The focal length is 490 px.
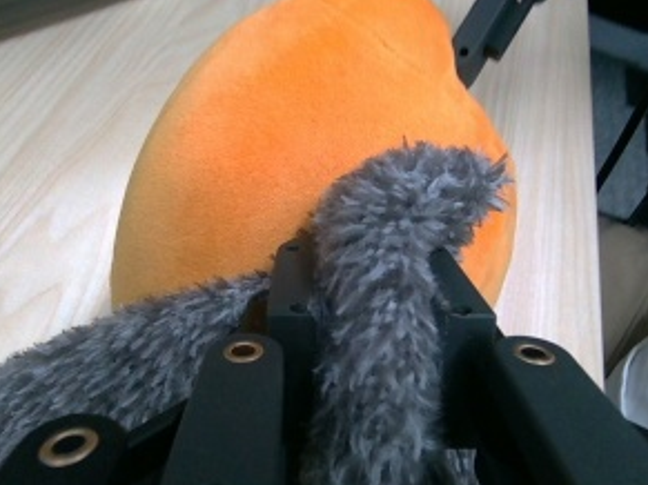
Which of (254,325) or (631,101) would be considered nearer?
(254,325)

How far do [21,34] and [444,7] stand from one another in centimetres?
26.6

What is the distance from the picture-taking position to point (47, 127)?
241 mm

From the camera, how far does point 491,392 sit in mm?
69

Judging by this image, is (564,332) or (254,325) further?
(564,332)

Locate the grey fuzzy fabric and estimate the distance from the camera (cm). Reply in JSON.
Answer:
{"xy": [390, 230], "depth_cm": 8.9}

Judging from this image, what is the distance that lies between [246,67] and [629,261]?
349mm

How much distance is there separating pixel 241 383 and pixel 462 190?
66mm

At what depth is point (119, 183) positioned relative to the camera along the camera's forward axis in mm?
230

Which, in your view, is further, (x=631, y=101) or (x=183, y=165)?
(x=631, y=101)

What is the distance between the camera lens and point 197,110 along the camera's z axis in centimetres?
12.3

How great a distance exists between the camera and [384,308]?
0.077 m

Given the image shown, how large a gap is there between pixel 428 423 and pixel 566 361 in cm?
2.2

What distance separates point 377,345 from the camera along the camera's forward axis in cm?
7.4

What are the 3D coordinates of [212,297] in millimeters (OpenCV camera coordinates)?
(-23, 11, 101)

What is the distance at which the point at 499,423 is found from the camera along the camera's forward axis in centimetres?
6.7

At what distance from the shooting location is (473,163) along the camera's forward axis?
0.365ft

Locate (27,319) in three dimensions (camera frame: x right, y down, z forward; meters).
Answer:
(-0.120, 0.031, 0.193)
